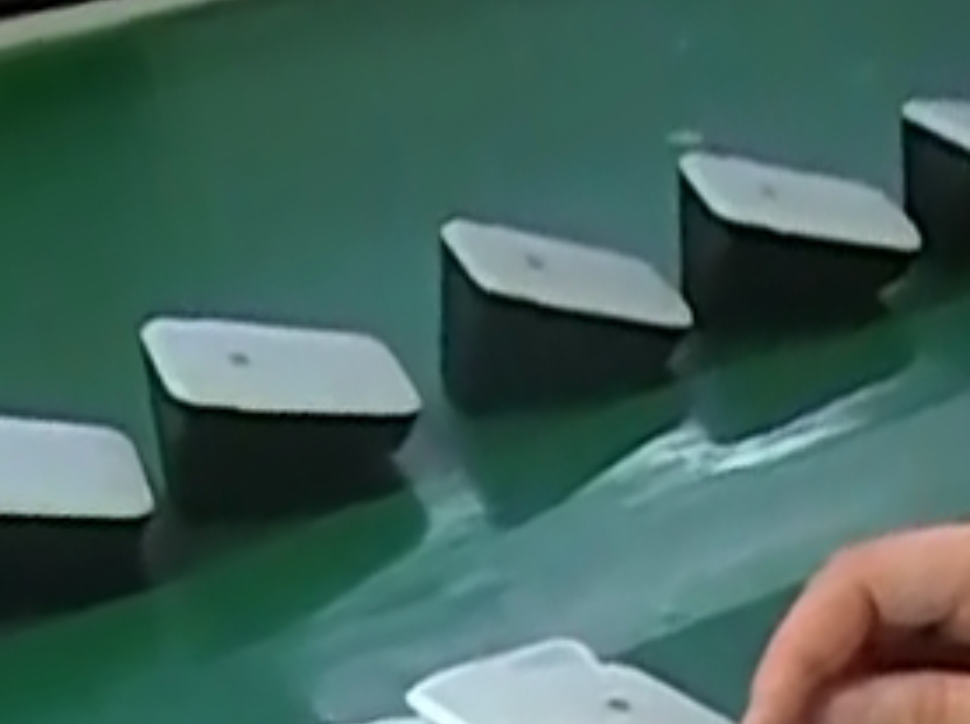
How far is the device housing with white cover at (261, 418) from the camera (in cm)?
58.0
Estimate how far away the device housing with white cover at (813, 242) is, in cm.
62.9
